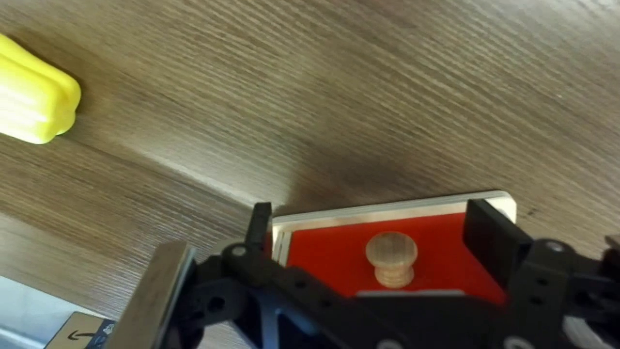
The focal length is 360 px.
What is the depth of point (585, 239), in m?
0.221
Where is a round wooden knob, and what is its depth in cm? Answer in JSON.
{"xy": [391, 254], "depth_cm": 17.0}
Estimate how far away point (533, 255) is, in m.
0.111
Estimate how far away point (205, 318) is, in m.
0.113
